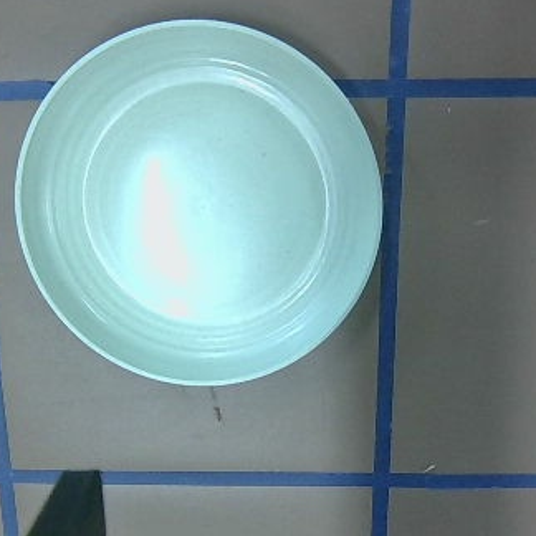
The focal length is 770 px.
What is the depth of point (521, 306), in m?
0.45
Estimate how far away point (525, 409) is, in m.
0.47
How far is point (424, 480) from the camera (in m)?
0.49
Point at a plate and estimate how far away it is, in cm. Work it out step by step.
Pixel: (197, 176)
Edge pixels: (17, 202), (381, 202)
Size in the image = 381 - 17 = 364 px
Real size: about 19.7 cm
Distance = focal length * real size / size in the image = 770 * 19.7 / 364 = 41.7 cm
